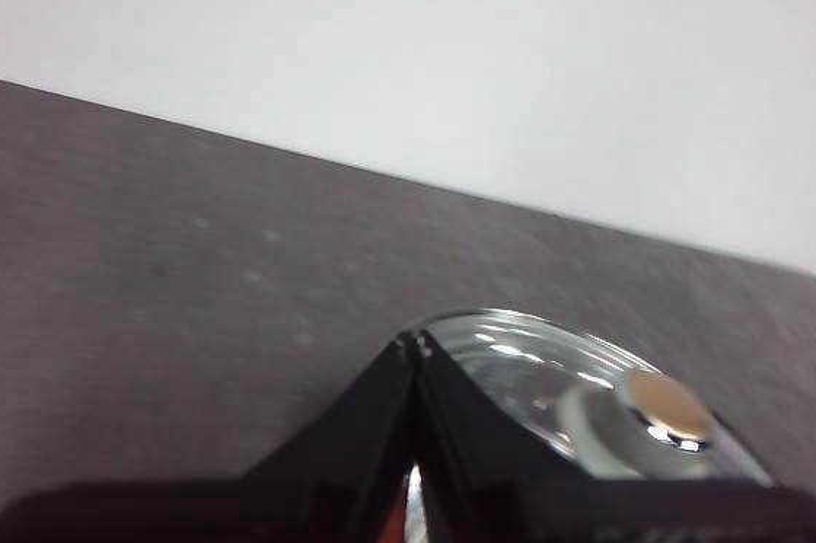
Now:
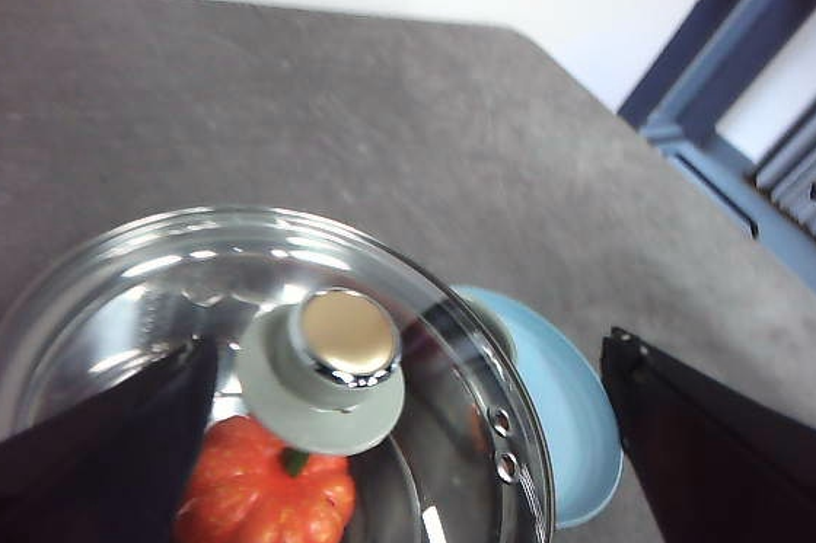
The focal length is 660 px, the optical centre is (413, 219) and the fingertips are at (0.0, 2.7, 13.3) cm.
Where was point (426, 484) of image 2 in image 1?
out of view
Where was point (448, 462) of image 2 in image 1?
out of view
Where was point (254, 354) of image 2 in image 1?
[576, 416]
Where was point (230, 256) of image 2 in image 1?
[552, 368]
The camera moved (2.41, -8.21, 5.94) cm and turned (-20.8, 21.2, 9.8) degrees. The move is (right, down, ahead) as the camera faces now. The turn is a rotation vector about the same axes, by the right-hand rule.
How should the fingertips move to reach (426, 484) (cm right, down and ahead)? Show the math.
In image 1: out of view, so can't triangulate
Estimated depth ≈ 36.1 cm
Right of the camera = (x − centre x) × depth / focal length = (426 − 413) × 36.1 / 660 = 0.7 cm
Down from the camera = (y − centre y) × depth / focal length = (484 − 219) × 36.1 / 660 = 14.5 cm
From the fingertips = (right, down, depth) − fingertips = (0.7, 14.5, 36.1) − (0.0, 2.7, 13.3) = (0.7, 11.8, 22.8) cm
Between the fingers? no
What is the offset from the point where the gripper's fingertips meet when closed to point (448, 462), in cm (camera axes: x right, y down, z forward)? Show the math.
In image 1: out of view, so can't triangulate
Estimated depth ≈ 35.1 cm
Right of the camera = (x − centre x) × depth / focal length = (448 − 413) × 35.1 / 660 = 1.9 cm
Down from the camera = (y − centre y) × depth / focal length = (462 − 219) × 35.1 / 660 = 12.9 cm
From the fingertips = (right, down, depth) − fingertips = (1.9, 12.9, 35.1) − (0.0, 2.7, 13.3) = (1.9, 10.2, 21.8) cm
Between the fingers? no
